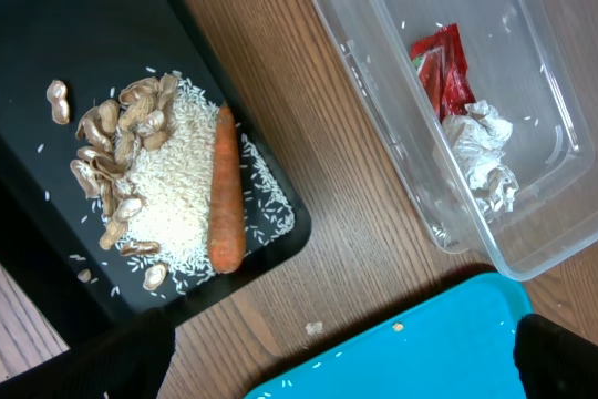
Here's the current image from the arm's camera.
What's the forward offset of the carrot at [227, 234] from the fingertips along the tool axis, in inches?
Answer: 6.1 in.
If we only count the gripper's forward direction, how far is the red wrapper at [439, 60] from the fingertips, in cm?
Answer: 24.0 cm.
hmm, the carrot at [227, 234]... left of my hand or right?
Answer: Left.
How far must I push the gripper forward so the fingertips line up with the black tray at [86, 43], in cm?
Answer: 20.6 cm.
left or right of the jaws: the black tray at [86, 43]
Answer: Left.
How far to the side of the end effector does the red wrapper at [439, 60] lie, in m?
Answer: 0.075 m to the right.
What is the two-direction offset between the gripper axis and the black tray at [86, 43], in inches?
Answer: 7.3 in to the left; 2.4 in up.
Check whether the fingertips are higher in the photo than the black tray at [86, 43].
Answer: No.
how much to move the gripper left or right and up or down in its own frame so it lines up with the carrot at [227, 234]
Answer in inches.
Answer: 3.4 in to the left; 2.6 in down.
